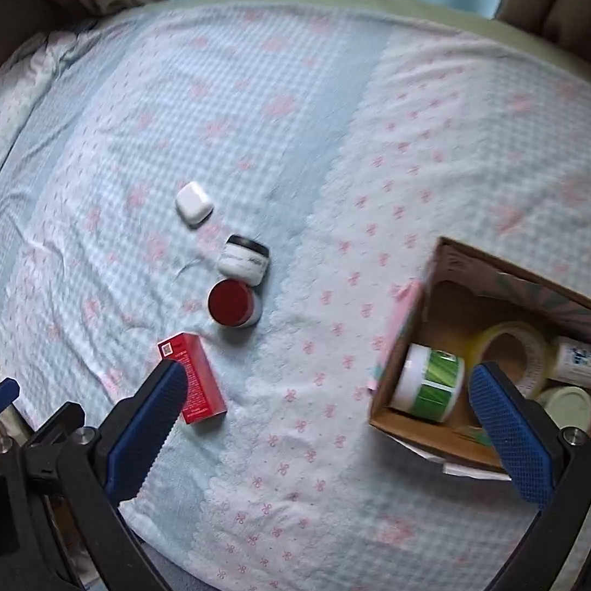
Q1. If a robot correctly reported which side of the tape roll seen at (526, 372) the jar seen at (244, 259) is on, what did it report, right or left?
A. left B. right
A1. A

Q2. In a horizontally flipped copy of this photo, which side would the tape roll be on compared with the jar, left or right?
A. left B. right
A2. A

Q3. If the photo is cropped starting at the lower edge, would the jar be removed before the tape roll?
A. no B. yes
A3. A

